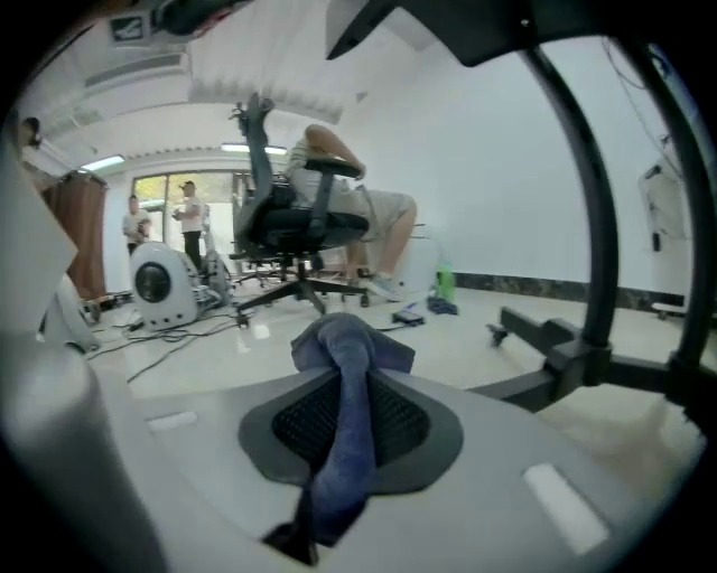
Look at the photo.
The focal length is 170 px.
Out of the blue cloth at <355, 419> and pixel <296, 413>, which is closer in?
Pixel <296, 413>
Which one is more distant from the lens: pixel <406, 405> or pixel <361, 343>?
Pixel <361, 343>
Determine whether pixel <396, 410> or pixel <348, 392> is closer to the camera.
Pixel <396, 410>
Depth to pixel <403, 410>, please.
6.3cm
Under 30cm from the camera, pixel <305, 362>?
Yes
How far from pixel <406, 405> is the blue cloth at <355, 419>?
4.3cm
